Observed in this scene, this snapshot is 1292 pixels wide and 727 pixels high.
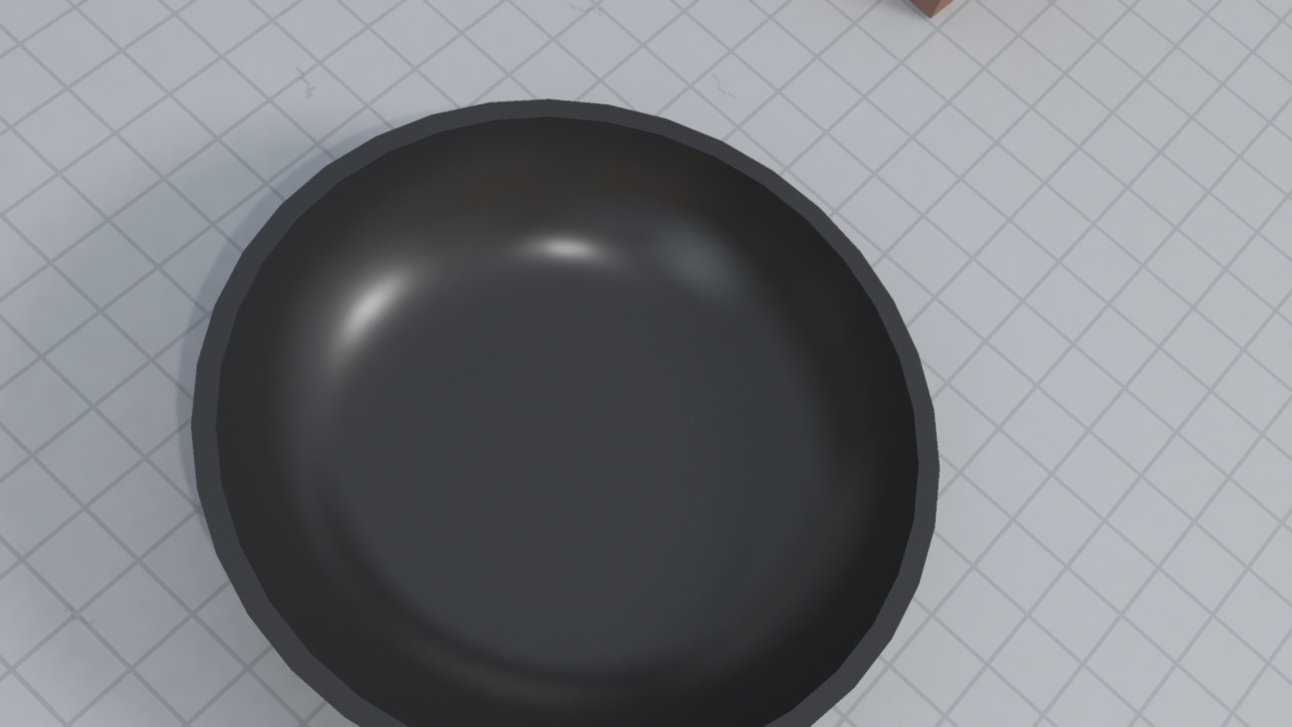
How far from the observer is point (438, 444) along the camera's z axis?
0.243 meters

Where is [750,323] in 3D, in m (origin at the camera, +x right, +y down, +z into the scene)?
(0.015, -0.006, 0.256)

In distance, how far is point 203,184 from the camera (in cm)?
25.7

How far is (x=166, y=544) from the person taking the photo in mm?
233

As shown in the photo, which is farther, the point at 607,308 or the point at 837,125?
the point at 837,125

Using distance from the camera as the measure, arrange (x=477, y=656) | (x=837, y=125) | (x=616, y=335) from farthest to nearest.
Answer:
(x=837, y=125) > (x=616, y=335) > (x=477, y=656)

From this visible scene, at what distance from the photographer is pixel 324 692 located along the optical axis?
20.7 cm

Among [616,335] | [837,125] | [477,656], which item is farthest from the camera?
[837,125]

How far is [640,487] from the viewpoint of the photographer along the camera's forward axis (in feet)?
0.807

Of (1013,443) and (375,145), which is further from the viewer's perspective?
(1013,443)

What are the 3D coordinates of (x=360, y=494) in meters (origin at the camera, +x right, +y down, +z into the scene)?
(-0.039, 0.018, 0.237)

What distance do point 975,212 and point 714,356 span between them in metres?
0.056

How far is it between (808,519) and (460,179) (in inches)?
2.71

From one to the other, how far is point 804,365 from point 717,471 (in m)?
0.020

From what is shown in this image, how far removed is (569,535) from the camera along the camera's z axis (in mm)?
241

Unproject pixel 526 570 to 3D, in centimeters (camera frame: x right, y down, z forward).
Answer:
(-1.6, 2.8, 23.7)

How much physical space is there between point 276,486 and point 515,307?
0.046 meters

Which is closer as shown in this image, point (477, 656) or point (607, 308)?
point (477, 656)

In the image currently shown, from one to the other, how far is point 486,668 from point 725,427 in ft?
0.165

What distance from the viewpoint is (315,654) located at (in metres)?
0.210

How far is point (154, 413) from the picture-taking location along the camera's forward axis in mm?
241

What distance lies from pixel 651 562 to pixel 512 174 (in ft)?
0.194

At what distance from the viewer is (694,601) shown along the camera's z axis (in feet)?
0.788
